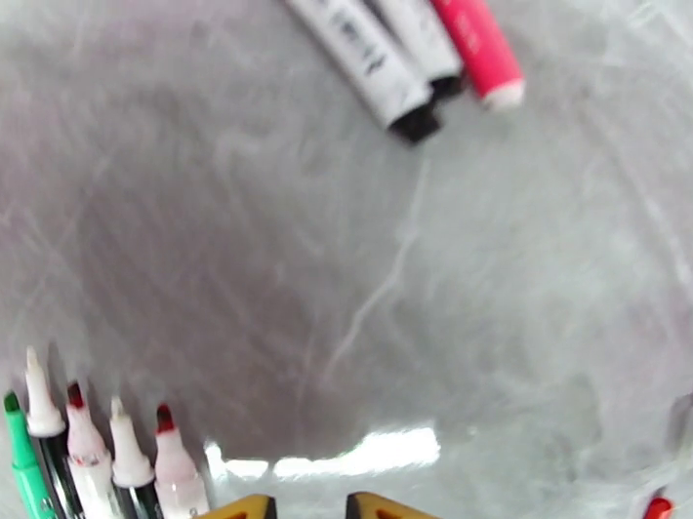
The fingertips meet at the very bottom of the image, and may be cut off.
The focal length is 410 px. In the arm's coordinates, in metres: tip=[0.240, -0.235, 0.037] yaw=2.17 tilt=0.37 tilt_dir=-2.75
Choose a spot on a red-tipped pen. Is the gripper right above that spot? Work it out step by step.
Red-tipped pen: at (165, 420)
Going straight down, the gripper lands at: (313, 449)
Error right in the image ≈ -0.043 m
Error up in the image ≈ 0.013 m
Image right, in the arm's axes = (cos(yaw), sin(yaw)) = (cos(2.17), sin(2.17)) = (-0.564, 0.826)
Image up, in the arm's axes = (-sin(yaw), cos(yaw)) = (-0.826, -0.564)
Move = error right × image right + error up × image up = -0.043 × (-0.564, 0.826) + 0.013 × (-0.826, -0.564) = (0.014, -0.043) m
Target = tip + move = (0.240, -0.235) + (0.014, -0.043) = (0.254, -0.278) m
Length of the move = √(0.014² + (-0.043)²) = 0.045 m
Lined up (within 0.02 m)? 0.045 ≥ 0.02, so no
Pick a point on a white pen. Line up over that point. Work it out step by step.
White pen: at (89, 456)
Going straight down, the gripper lands at: (313, 449)
Error right in the image ≈ -0.069 m
Error up in the image ≈ 0.001 m
Image right, in the arm's axes = (cos(yaw), sin(yaw)) = (cos(2.17), sin(2.17)) = (-0.564, 0.826)
Image up, in the arm's axes = (-sin(yaw), cos(yaw)) = (-0.826, -0.564)
Move = error right × image right + error up × image up = -0.069 × (-0.564, 0.826) + 0.001 × (-0.826, -0.564) = (0.038, -0.058) m
Target = tip + move = (0.240, -0.235) + (0.038, -0.058) = (0.278, -0.293) m
Length of the move = √(0.038² + (-0.058)²) = 0.069 m
Lined up to begin with (within 0.02 m)? 0.069 ≥ 0.02, so no
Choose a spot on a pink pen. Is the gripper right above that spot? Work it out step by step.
Pink pen: at (493, 68)
Going straight down, the gripper lands at: (313, 449)
Error right in the image ≈ 0.054 m
Error up in the image ≈ 0.120 m
Image right, in the arm's axes = (cos(yaw), sin(yaw)) = (cos(2.17), sin(2.17)) = (-0.564, 0.826)
Image up, in the arm's axes = (-sin(yaw), cos(yaw)) = (-0.826, -0.564)
Move = error right × image right + error up × image up = 0.054 × (-0.564, 0.826) + 0.120 × (-0.826, -0.564) = (-0.130, -0.023) m
Target = tip + move = (0.240, -0.235) + (-0.130, -0.023) = (0.110, -0.258) m
Length of the move = √((-0.130)² + (-0.023)²) = 0.132 m
Lined up (within 0.02 m)? 0.132 ≥ 0.02, so no
